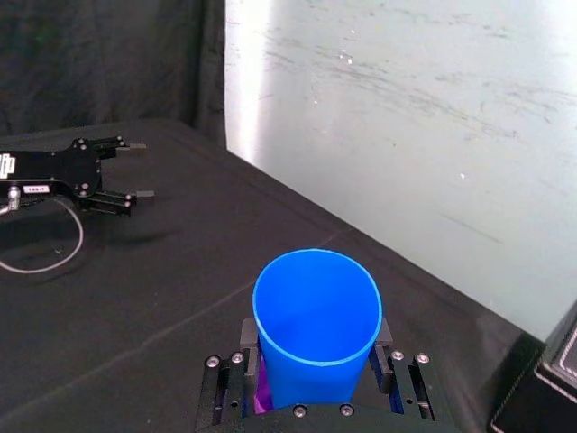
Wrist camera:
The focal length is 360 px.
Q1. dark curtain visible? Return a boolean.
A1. True

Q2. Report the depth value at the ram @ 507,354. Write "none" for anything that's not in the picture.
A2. none

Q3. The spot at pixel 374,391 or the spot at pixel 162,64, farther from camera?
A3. The spot at pixel 162,64.

